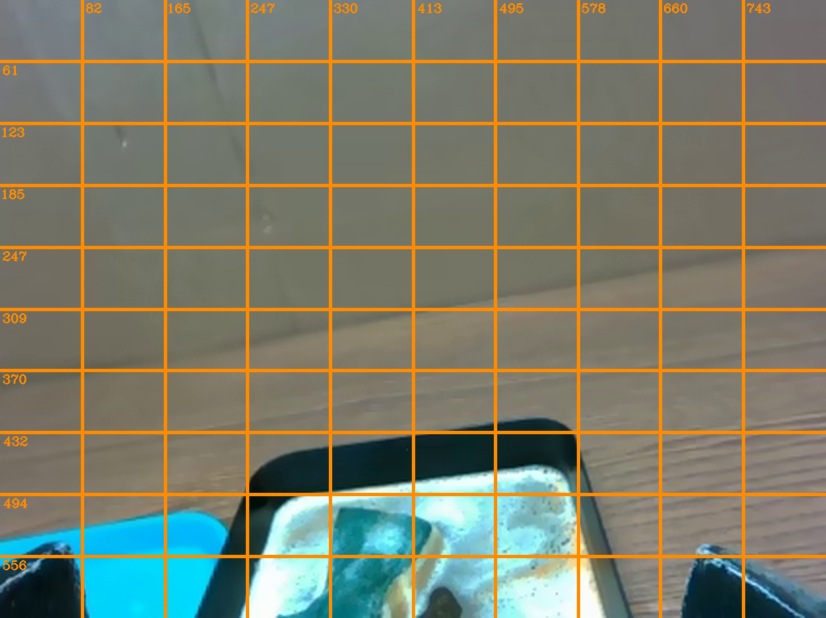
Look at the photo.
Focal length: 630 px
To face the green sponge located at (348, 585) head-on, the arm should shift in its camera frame down.
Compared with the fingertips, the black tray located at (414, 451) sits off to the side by 0.019 m to the right.
